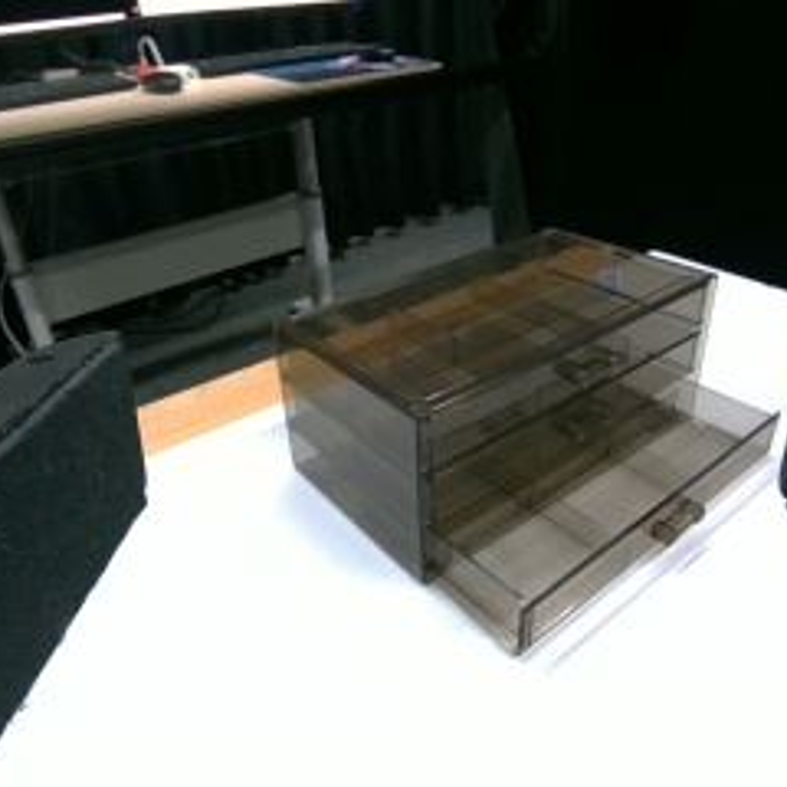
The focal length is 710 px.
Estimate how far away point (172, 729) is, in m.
0.300
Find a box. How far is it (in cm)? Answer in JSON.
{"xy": [506, 375], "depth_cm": 34.3}
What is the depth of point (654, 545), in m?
0.375
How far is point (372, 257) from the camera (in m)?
2.626
